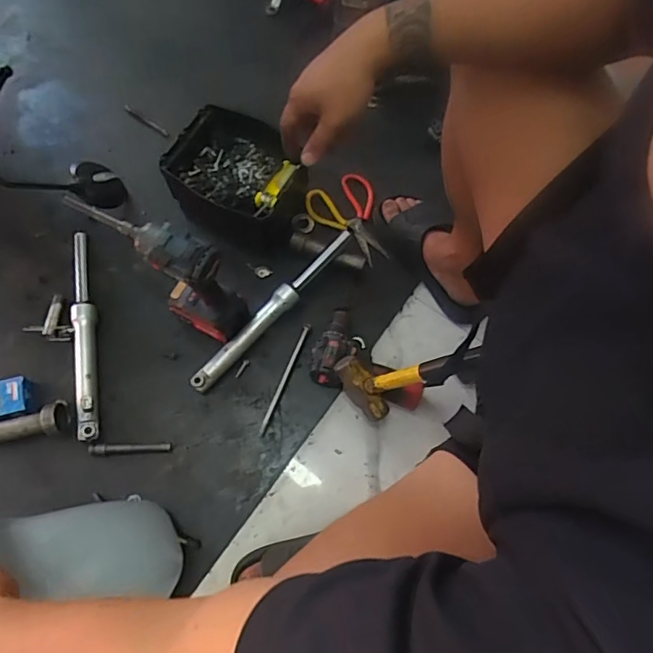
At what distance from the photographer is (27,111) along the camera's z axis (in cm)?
107.3

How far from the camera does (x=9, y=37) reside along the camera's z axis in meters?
1.163

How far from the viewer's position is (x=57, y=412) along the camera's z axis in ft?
2.787

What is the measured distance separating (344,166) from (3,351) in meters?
0.753

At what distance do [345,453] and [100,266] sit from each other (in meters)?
0.576

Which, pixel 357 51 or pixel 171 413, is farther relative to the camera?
pixel 171 413

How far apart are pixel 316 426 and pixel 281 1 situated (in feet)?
3.498

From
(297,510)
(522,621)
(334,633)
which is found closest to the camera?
(522,621)

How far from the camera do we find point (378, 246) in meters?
0.997

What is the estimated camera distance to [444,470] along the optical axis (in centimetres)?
47.2

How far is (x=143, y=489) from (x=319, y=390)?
33.0cm

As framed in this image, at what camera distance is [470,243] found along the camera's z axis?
2.629ft

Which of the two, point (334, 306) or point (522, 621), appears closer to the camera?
point (522, 621)

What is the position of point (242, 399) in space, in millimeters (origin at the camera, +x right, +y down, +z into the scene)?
(-147, 129, 899)

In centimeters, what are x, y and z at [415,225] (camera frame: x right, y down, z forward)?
(16.6, -18.7, 94.8)

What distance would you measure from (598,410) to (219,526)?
728 millimetres

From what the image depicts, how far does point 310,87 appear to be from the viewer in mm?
535

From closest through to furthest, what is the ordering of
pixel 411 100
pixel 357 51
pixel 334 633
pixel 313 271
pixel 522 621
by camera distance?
pixel 522 621
pixel 334 633
pixel 357 51
pixel 313 271
pixel 411 100

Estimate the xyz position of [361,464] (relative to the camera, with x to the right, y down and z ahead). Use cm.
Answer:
(6.0, 23.6, 87.6)

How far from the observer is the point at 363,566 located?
0.268 meters

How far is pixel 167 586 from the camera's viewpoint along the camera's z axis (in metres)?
0.744

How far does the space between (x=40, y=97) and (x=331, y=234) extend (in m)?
0.734

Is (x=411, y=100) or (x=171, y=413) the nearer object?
(x=171, y=413)
